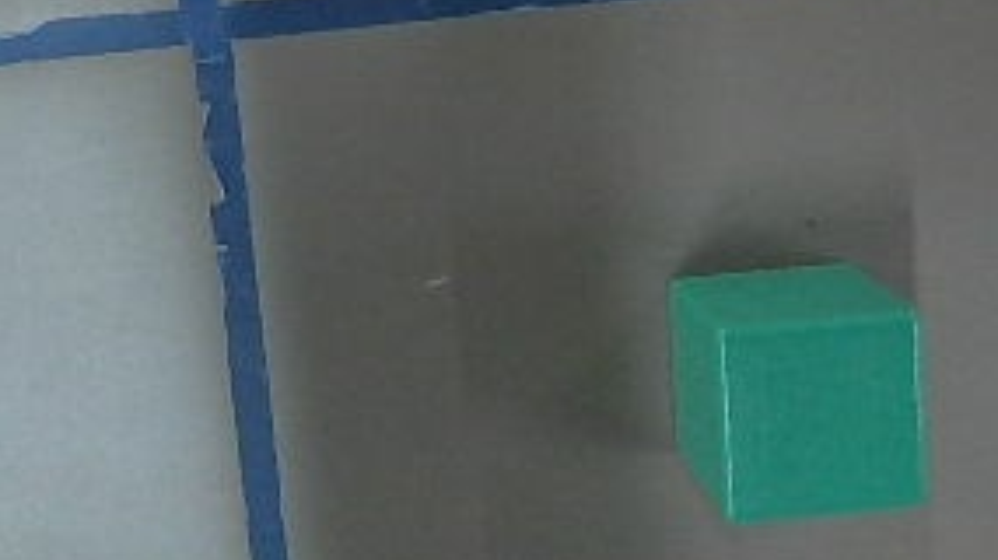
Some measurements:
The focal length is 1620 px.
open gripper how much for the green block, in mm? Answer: It measures about 59 millimeters.
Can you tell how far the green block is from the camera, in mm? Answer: I'd estimate 380 millimeters.
